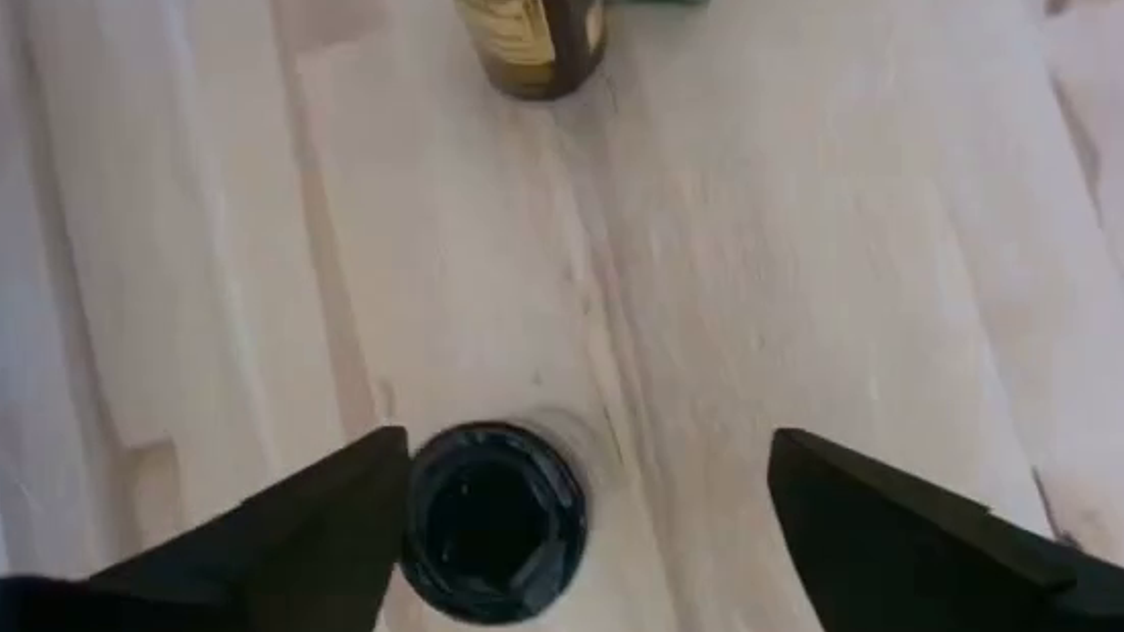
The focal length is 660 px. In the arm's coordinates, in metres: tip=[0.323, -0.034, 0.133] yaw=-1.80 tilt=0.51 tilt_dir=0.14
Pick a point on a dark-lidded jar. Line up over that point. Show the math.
Dark-lidded jar: at (490, 524)
Where the gripper would land: (634, 445)
Error right in the picture ~ -0.025 m
Error up in the picture ~ -0.015 m
Picture right, in the arm's axes = (cos(yaw), sin(yaw)) = (cos(-1.80), sin(-1.80)) = (-0.227, -0.974)
Picture up, in the arm's axes = (-sin(yaw), cos(yaw)) = (0.974, -0.227)
Move = error right * picture right + error up * picture up = -0.025 * (-0.227, -0.974) + (-0.015) * (0.974, -0.227) = (-0.009, 0.028) m
Goal = tip + move = (0.323, -0.034) + (-0.009, 0.028) = (0.314, -0.006) m
Distance to move = sqrt((-0.009)**2 + 0.028**2) = 0.029 m
Lined up already (within 0.02 m)? 0.029 >= 0.02, so no
